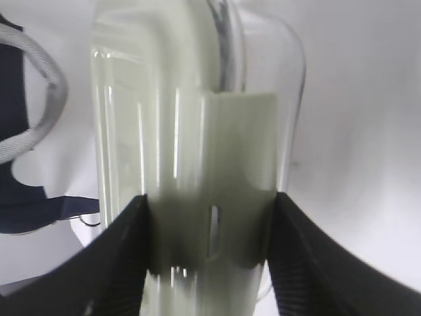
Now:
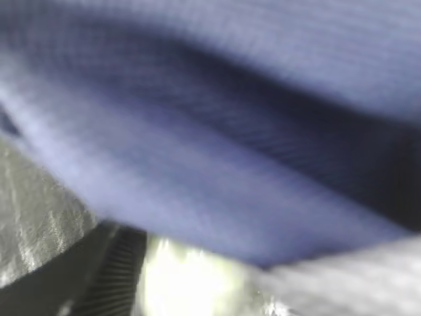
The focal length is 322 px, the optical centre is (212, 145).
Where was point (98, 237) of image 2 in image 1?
on the gripper
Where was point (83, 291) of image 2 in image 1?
on the gripper
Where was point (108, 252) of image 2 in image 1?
on the gripper
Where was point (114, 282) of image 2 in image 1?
on the gripper
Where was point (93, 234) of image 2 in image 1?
on the gripper
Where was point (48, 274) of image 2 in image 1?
on the gripper
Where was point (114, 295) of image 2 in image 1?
on the gripper
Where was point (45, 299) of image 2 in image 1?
on the gripper
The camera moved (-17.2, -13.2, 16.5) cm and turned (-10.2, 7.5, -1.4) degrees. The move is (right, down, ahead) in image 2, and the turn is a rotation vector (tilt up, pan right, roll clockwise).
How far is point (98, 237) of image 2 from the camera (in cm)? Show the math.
Match in image 1: it moves with the camera, so can't triangulate
Depth by eye ≈ 8.6 cm
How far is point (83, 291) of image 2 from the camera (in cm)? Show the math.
Match in image 1: it moves with the camera, so can't triangulate
Depth by eye ≈ 6.3 cm
